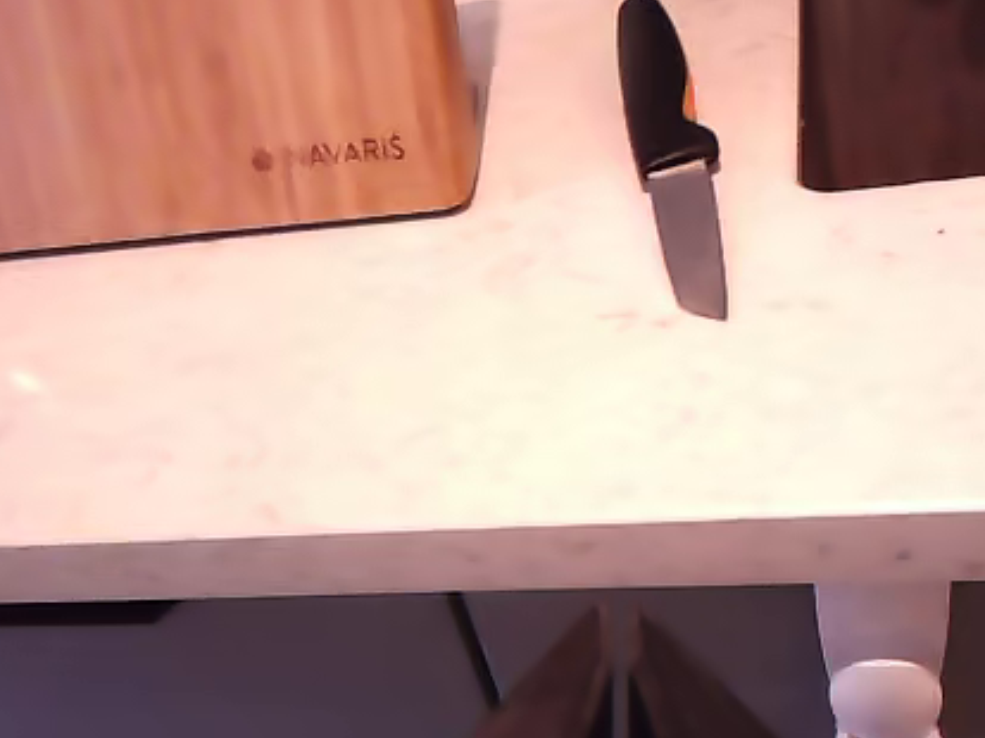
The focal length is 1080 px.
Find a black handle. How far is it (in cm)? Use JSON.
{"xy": [667, 136], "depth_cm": 31.3}
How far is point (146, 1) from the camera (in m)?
0.318
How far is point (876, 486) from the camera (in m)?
0.202
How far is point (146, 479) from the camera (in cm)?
24.4
